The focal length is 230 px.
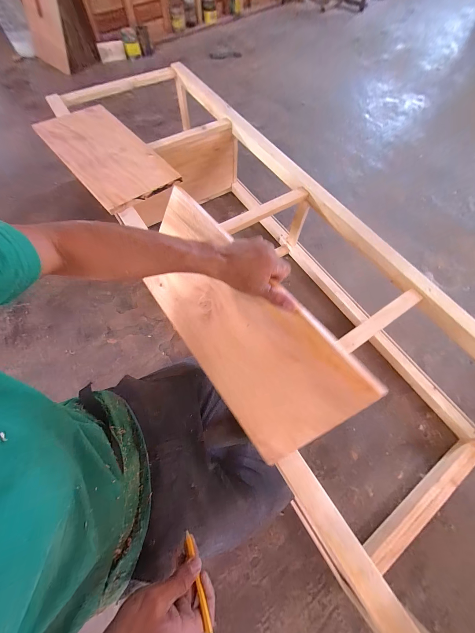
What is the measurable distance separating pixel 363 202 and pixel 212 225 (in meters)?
1.068

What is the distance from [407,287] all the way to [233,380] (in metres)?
0.519

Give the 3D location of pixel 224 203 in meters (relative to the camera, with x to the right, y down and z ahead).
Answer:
(-0.063, -0.544, 1.121)

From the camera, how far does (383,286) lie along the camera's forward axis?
3.206 ft

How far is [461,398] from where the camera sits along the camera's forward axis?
0.751 m

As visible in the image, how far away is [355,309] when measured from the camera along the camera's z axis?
2.806ft

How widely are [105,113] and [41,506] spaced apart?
112.9cm

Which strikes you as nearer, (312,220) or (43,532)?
(43,532)

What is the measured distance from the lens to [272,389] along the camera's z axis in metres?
0.402

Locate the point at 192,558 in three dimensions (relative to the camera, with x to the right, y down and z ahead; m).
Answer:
(-0.064, 0.341, 0.328)

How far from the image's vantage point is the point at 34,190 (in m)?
1.181

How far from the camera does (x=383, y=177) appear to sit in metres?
1.173

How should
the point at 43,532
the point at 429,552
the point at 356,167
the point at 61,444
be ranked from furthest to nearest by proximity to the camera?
the point at 356,167
the point at 429,552
the point at 61,444
the point at 43,532

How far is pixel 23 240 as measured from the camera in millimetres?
266

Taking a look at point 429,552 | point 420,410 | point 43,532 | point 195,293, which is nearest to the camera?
point 43,532

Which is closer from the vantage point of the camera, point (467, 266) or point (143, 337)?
point (143, 337)

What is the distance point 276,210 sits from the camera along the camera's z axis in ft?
2.316

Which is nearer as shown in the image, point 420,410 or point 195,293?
point 195,293

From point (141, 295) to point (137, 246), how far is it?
63.6cm

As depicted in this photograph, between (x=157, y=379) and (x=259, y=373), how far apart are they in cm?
25.4

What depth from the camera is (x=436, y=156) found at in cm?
124.2

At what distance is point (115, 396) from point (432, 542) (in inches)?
35.40

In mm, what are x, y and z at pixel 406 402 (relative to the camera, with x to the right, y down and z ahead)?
(562, 288, 776)
